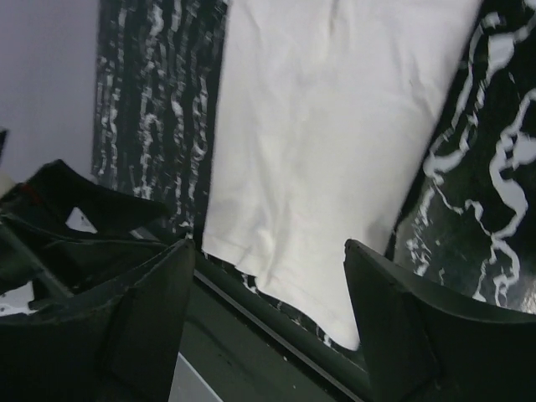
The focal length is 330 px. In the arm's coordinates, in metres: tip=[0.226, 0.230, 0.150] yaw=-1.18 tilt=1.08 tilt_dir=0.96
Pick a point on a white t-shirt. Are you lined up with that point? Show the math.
White t-shirt: pixel (333, 87)
Spot straight below the gripper: (397, 225)
Offset right in the picture ≈ -0.054 m
Offset up in the picture ≈ 0.114 m
Picture right, in the arm's axes = (cos(yaw), sin(yaw)) = (cos(-1.18), sin(-1.18)) = (0.381, -0.925)
Picture up, in the arm's axes = (-sin(yaw), cos(yaw)) = (0.925, 0.381)
Move = offset right × picture right + offset up × picture up = -0.054 × (0.381, -0.925) + 0.114 × (0.925, 0.381) = (0.085, 0.093) m
Target = tip + move = (0.226, 0.230) + (0.085, 0.093) = (0.311, 0.323) m
Length of the move = √(0.085² + 0.093²) = 0.126 m
Lined up (within 0.02 m)? 0.126 ≥ 0.02, so no
